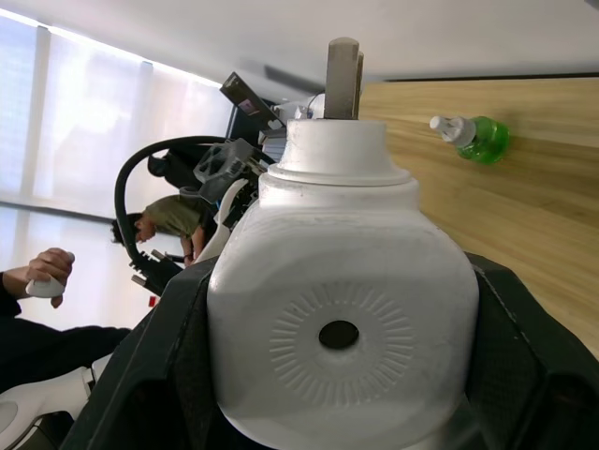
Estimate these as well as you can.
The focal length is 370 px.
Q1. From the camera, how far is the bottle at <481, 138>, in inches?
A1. 13.8 inches

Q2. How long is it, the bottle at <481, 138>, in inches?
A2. 2.5 inches

